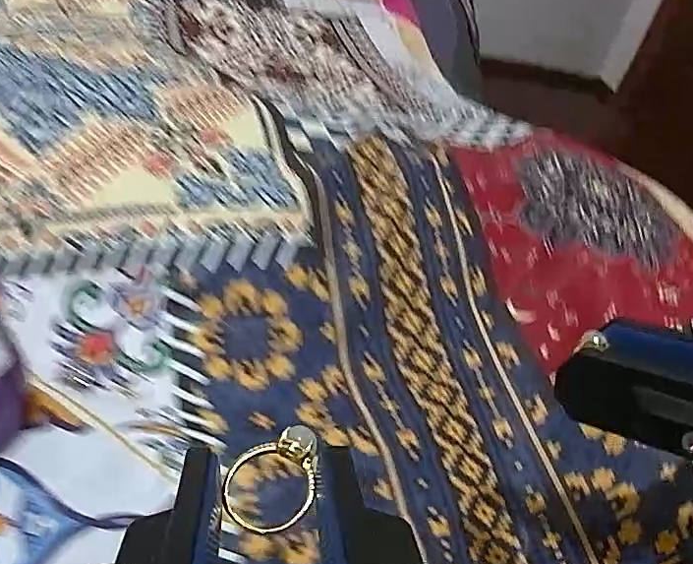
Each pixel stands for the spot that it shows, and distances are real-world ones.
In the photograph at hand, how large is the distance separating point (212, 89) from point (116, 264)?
0.429 ft

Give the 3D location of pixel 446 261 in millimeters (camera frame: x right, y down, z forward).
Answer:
(48, -10, 286)

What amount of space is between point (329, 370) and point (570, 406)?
11.8cm

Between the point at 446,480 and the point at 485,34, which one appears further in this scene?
the point at 485,34

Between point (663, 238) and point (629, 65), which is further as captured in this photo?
point (629, 65)

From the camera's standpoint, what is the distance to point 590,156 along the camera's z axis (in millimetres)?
382

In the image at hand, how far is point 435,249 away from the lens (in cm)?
28.5

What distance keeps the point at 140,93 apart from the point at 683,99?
6.436 ft

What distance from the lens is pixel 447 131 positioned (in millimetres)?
451

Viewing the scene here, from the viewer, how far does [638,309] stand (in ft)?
0.86

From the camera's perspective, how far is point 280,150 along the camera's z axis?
0.29 metres

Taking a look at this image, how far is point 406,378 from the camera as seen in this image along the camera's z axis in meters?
0.25

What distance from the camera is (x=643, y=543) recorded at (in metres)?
0.19

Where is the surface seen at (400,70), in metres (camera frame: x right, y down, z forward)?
(0.059, -0.216, 0.592)

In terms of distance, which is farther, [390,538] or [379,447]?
[379,447]

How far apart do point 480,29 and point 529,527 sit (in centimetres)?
186.7

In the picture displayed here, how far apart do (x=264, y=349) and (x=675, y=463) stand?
168 millimetres

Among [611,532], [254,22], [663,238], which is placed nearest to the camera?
[611,532]

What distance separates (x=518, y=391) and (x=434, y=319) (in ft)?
0.16

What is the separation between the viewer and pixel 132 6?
1.698 feet

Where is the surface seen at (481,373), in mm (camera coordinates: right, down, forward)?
(60, 40, 261)

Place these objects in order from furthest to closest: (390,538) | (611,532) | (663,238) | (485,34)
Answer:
(485,34) → (663,238) → (611,532) → (390,538)

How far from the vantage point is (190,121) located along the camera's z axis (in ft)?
0.91
